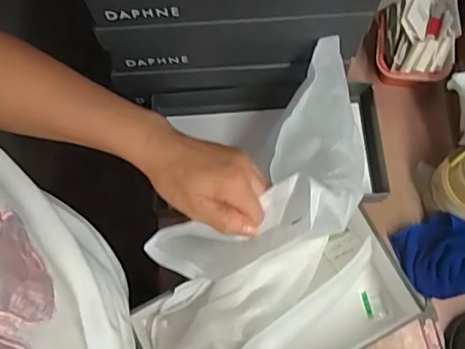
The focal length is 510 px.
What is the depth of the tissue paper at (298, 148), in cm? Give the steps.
Edge pixels: (338, 38), (150, 258)
Actual size: about 29.1 cm
Size in the image = sqrt((338 - 150)^2 + (258 - 38)^2) = 289 px
Distance from the camera = focal length * actual size / size in the image = 510 * 29.1 / 289 = 51.4 cm
